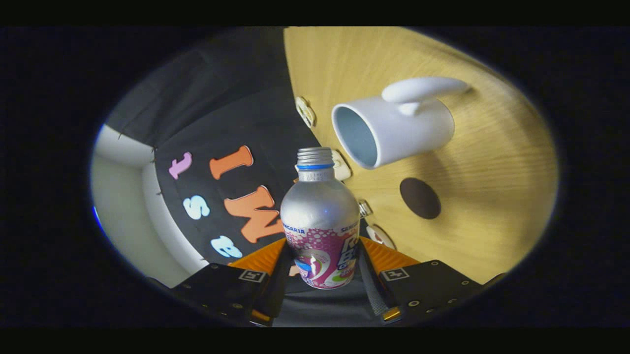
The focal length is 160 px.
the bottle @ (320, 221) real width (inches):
2.2
